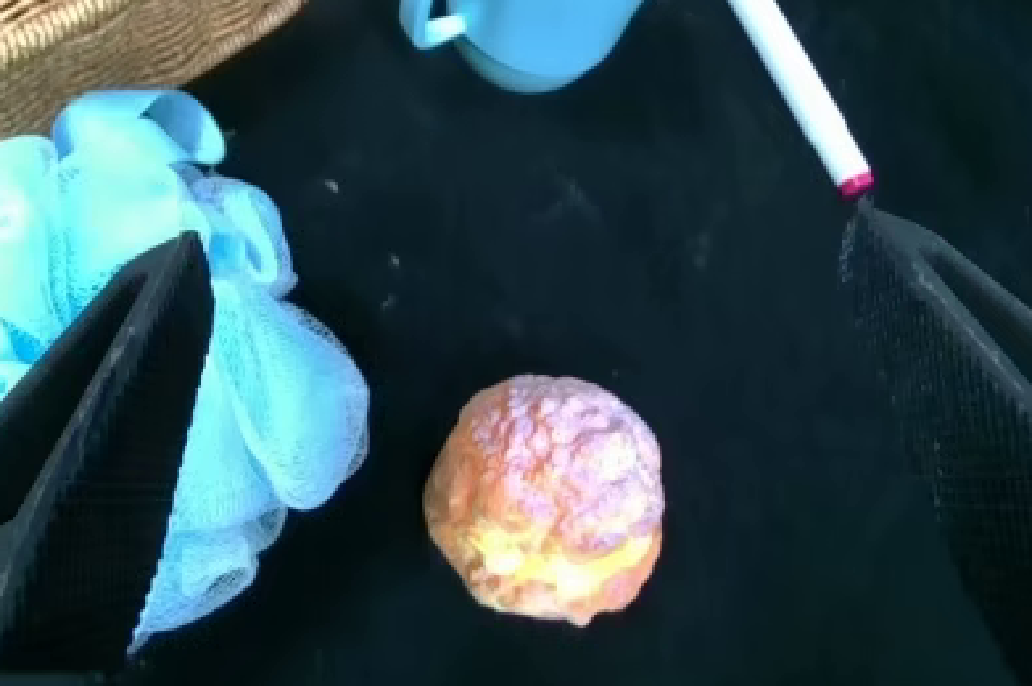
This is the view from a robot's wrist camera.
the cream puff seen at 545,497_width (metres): 0.073
